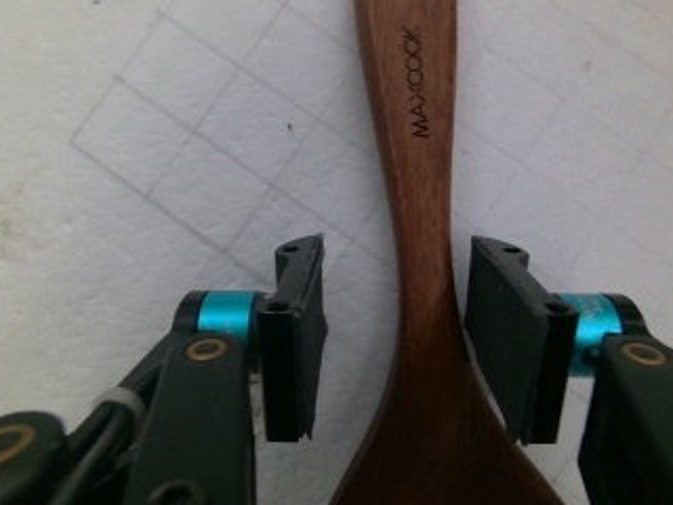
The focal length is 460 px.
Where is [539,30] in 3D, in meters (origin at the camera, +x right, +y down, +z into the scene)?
(0.051, -0.056, 0.112)

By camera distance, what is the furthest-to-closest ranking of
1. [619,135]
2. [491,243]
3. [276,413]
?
[619,135] > [491,243] > [276,413]

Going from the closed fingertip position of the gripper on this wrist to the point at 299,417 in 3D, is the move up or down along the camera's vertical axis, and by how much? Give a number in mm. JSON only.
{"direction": "down", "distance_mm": 18}

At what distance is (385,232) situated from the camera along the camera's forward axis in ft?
0.36

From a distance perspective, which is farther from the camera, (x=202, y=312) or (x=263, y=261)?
(x=263, y=261)

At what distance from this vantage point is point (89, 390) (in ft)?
0.36

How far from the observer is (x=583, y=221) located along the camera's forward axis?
109 mm

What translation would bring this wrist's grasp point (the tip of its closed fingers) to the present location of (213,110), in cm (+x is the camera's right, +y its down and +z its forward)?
(-4.4, -4.3, 0.1)

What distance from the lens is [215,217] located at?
11.2 centimetres

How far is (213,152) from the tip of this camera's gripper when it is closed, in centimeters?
5.4

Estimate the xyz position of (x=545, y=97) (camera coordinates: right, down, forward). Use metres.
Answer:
(0.052, -0.038, 0.111)

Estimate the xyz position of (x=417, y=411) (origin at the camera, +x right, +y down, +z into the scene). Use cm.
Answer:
(1.6, 3.1, 8.8)

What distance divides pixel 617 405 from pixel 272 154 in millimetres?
88

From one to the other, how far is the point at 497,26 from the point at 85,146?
10.7 centimetres

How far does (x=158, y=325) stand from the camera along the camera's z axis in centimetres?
11.1

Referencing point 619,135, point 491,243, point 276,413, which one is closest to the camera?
point 276,413

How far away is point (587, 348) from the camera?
0.07 meters

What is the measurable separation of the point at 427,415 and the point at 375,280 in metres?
0.03

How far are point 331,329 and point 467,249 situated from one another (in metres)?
0.04

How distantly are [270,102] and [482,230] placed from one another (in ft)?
0.20

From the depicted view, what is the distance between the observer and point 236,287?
0.11 m

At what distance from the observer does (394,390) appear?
8.9cm

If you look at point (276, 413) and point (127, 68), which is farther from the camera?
point (127, 68)

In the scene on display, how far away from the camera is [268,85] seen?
11.4 centimetres

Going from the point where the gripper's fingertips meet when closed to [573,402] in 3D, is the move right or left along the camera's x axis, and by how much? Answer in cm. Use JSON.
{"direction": "right", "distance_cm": 3.6}

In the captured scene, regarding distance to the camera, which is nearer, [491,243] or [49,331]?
[491,243]
